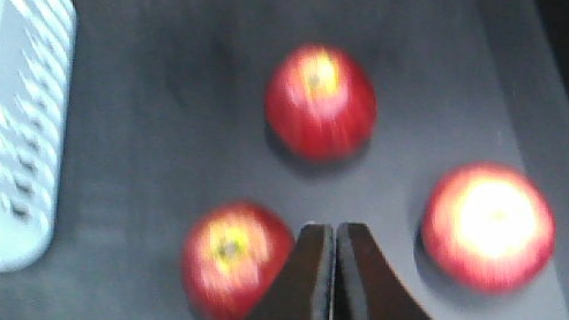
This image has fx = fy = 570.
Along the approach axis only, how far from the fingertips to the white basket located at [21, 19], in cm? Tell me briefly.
The white basket located at [21, 19] is 25.4 centimeters ahead.
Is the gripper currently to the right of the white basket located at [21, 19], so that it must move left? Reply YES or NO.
YES
